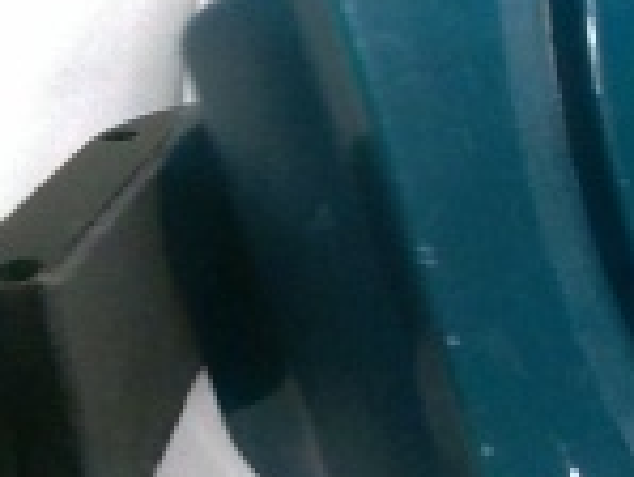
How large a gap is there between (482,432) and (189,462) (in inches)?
2.85

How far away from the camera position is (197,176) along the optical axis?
0.084 metres

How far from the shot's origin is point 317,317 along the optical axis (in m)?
0.066

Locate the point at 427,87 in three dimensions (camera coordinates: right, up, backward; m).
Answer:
(0.007, 0.010, -0.060)

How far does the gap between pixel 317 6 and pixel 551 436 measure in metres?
0.032

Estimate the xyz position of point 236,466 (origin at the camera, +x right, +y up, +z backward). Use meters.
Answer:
(-0.010, -0.030, -0.128)

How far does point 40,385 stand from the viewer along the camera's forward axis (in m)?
0.069

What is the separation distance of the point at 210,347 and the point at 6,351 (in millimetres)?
22

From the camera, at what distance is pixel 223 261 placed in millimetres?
83

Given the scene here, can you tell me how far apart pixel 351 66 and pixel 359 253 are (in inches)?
0.48

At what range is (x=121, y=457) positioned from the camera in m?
0.075

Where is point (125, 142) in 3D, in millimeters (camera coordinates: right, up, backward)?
(-17, 9, -88)

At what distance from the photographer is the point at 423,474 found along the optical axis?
62 mm

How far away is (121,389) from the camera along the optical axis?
75mm

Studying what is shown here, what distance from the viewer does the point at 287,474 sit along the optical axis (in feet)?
0.278

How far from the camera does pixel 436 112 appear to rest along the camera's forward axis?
60mm

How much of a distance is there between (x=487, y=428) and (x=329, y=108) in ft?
0.075

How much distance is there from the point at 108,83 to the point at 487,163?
0.075 metres
